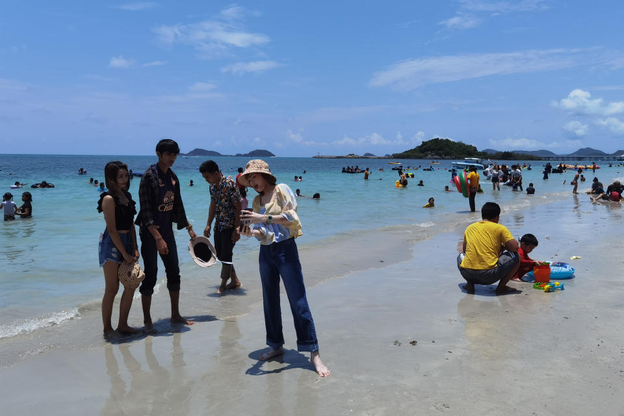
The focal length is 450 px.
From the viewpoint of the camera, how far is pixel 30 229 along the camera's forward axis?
13.7 meters

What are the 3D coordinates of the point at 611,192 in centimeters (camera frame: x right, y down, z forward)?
(1313, -67, 1988)

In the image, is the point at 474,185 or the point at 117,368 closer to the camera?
the point at 117,368

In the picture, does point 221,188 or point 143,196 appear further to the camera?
point 221,188

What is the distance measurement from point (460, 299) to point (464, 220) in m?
9.86

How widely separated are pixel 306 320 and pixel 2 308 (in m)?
4.71

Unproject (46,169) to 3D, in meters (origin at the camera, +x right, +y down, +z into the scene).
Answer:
(-42.29, -6.06, 72.31)

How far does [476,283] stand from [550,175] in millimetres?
56374

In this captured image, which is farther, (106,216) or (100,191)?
(100,191)

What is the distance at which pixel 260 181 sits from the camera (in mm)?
3939

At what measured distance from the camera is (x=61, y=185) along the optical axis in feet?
126

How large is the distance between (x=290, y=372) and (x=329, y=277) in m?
3.70

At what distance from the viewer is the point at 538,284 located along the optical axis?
6.43 m

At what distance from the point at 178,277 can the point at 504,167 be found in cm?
3756

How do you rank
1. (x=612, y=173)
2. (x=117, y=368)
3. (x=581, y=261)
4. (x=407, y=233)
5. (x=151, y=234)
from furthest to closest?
(x=612, y=173)
(x=407, y=233)
(x=581, y=261)
(x=151, y=234)
(x=117, y=368)

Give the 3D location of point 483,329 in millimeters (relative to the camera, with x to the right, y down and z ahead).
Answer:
(1809, 1288, 4797)

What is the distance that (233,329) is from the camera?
16.8 feet

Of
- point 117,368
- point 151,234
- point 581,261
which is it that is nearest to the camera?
point 117,368

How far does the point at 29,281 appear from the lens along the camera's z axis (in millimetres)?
7512

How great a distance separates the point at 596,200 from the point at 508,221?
9264 mm

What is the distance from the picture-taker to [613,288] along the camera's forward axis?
6219 mm

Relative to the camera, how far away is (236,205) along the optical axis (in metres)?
6.43

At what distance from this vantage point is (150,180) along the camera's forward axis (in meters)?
4.85
